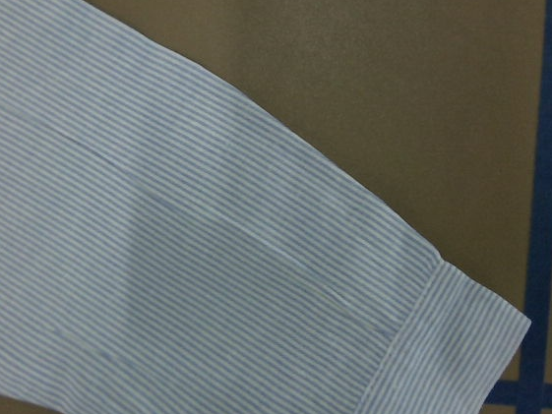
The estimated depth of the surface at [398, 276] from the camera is 18 cm.
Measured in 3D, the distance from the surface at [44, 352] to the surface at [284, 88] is 14 cm.
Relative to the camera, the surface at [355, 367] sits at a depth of 17 cm.
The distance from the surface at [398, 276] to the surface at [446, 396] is 5 cm.
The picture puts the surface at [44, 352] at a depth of 18 cm.
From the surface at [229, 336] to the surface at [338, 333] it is 4 cm.
